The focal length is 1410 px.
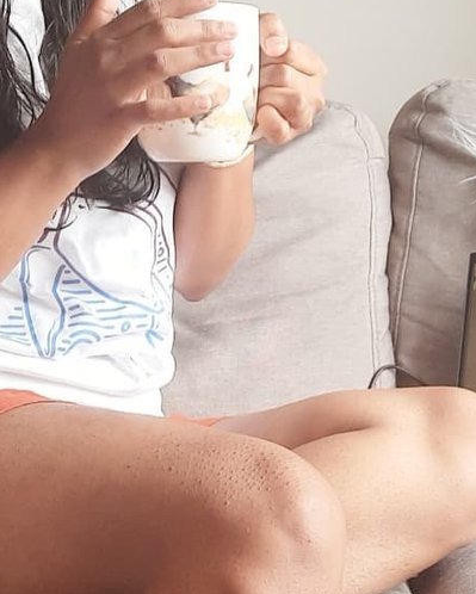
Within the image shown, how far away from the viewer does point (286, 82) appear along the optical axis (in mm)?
1111

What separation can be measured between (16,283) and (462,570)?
417 millimetres

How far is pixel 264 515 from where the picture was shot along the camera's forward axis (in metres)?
0.80

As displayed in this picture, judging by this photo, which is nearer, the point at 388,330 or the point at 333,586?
the point at 333,586

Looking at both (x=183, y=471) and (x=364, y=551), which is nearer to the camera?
(x=183, y=471)

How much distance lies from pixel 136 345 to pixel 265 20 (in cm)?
28

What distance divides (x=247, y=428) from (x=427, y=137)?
68 cm

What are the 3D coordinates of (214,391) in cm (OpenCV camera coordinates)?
(-3, 10, 154)

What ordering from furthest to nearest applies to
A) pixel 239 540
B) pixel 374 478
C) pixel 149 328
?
pixel 149 328, pixel 374 478, pixel 239 540

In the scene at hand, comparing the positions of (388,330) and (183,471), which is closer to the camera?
(183,471)

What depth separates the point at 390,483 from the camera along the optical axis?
1.00m

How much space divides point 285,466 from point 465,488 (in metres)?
0.28

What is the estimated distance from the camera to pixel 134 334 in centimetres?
115

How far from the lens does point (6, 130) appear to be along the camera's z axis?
114cm

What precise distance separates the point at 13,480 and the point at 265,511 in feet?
0.58

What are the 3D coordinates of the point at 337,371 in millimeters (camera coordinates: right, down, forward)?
(112, 84, 1589)

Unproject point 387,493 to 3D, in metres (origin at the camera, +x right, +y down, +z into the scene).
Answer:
(0.11, 0.14, 1.00)

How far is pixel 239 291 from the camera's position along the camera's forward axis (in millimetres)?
1617

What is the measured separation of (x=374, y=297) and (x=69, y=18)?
1.95ft

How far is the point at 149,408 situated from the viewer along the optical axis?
1.18 meters

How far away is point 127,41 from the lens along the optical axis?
0.92m

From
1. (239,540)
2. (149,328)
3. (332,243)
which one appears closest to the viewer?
(239,540)

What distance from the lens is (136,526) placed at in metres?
0.83
